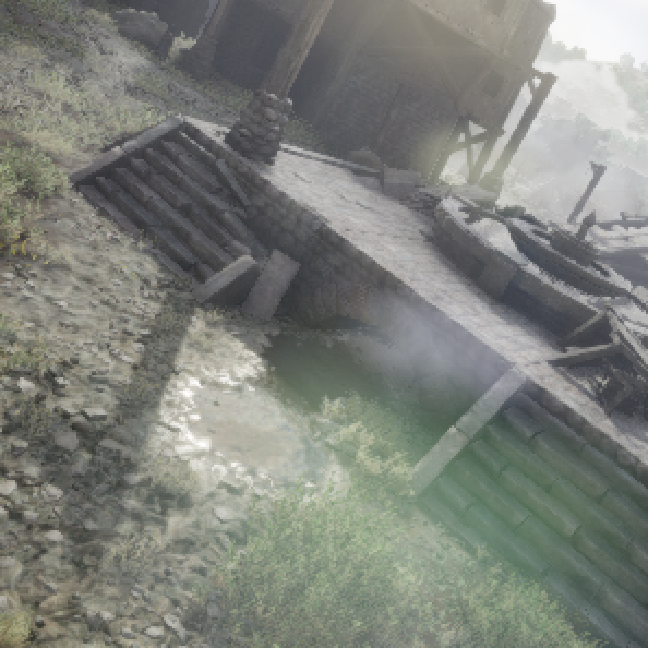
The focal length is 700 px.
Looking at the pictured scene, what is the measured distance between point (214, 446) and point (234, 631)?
2.44 meters

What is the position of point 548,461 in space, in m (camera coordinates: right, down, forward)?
(2.91, 1.75, 8.80)

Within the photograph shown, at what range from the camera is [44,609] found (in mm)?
5672

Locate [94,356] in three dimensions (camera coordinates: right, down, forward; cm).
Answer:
(-244, 30, 863)

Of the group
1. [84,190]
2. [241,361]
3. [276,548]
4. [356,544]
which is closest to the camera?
[356,544]

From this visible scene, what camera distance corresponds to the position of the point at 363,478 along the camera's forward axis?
8620 millimetres

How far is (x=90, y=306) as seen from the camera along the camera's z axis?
9.53m

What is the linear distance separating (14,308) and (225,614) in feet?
14.7

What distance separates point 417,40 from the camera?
27.2 metres

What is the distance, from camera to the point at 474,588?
7.27m

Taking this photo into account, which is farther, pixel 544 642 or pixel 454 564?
pixel 454 564

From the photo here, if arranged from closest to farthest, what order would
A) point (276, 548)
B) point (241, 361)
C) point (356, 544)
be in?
point (356, 544) < point (276, 548) < point (241, 361)

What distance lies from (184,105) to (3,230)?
540 inches

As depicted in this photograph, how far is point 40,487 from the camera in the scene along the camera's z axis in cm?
664

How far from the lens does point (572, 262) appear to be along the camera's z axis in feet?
43.9

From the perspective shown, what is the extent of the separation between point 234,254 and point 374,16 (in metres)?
18.8

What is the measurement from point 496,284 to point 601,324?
210cm

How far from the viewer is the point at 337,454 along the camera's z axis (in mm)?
8891

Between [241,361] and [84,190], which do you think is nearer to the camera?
[241,361]

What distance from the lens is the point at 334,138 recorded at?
28493 millimetres

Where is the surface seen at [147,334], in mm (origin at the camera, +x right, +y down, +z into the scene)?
(-2085, 69, 9439)

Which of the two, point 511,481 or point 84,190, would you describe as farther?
point 84,190

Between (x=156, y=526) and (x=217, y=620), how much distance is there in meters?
1.05
